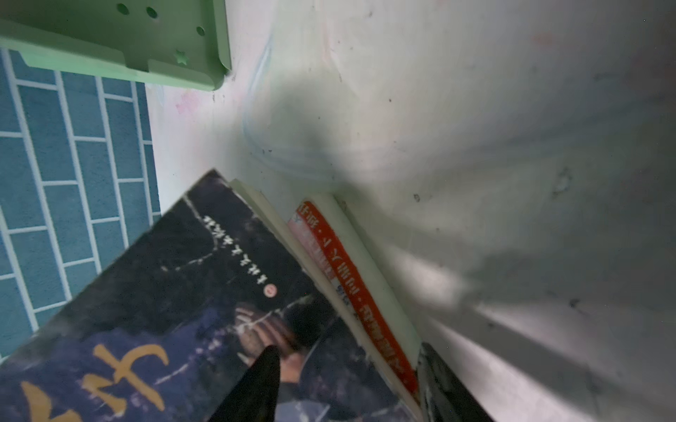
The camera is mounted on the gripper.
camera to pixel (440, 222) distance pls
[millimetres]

About 99 mm.

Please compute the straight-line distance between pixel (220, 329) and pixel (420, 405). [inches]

It comes to 3.2 in.

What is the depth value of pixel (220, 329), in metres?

It's 0.092 m away.

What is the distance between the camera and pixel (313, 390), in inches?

The camera is 3.5 in from pixel (313, 390).

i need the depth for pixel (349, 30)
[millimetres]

The camera is 114 mm from pixel (349, 30).

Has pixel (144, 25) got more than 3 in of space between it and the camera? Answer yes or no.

yes

